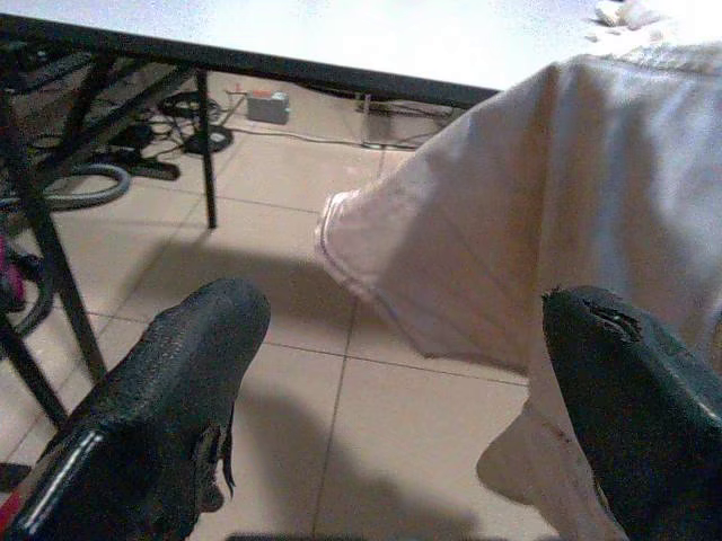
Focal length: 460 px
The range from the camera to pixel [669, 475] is 6.4 centimeters.
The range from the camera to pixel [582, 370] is 8.2 centimeters.
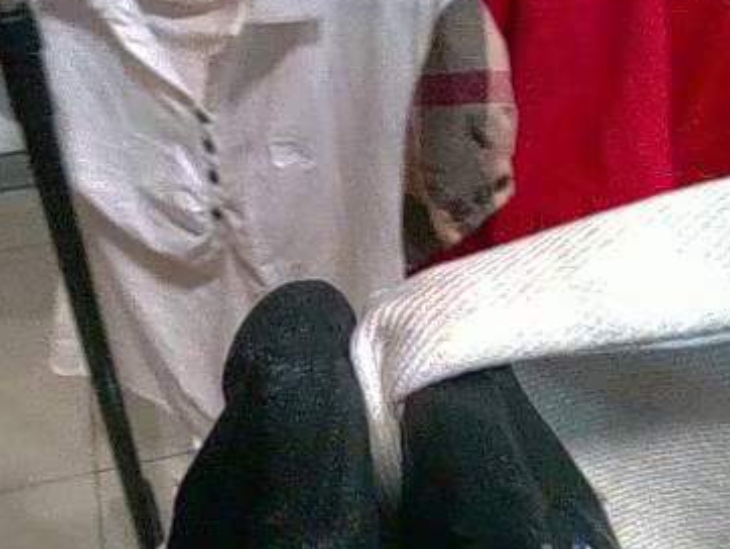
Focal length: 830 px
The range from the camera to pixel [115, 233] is 61.9 centimeters.
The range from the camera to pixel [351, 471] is 6.6 centimeters.
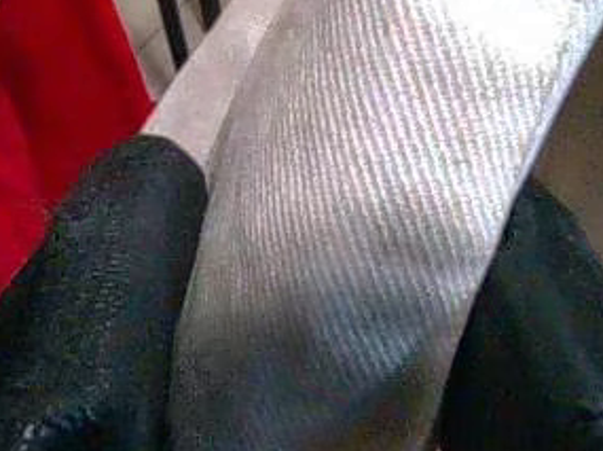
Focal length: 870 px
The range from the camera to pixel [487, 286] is 6.9 centimeters.
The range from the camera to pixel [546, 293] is 6.6 centimeters.
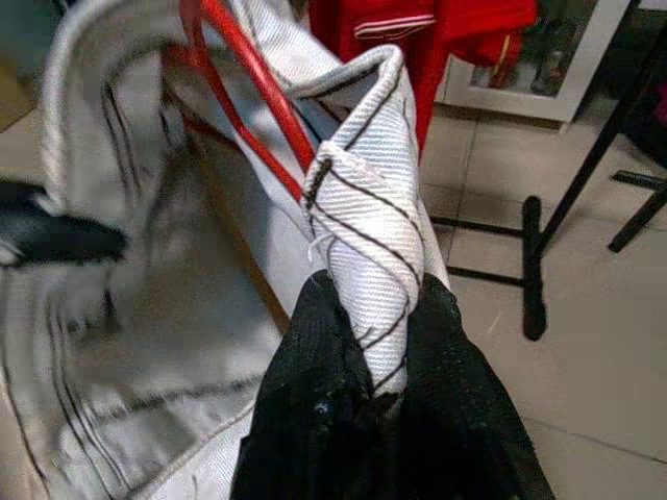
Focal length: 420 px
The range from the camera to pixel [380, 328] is 6.5 centimeters.
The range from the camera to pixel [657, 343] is 83.3 centimeters.
